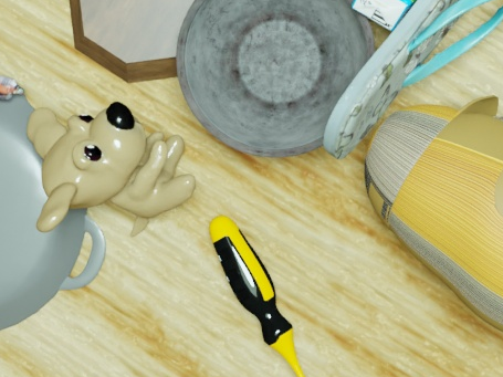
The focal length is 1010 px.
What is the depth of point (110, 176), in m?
0.705
